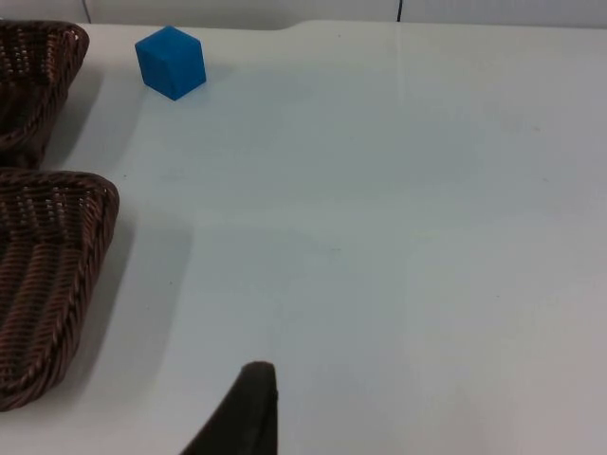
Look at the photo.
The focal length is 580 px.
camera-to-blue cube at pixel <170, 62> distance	59.2 centimetres
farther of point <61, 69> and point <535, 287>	Point <61, 69>
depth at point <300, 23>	73.6 centimetres
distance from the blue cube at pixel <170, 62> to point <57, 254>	23.6 centimetres
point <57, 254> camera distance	47.4 centimetres
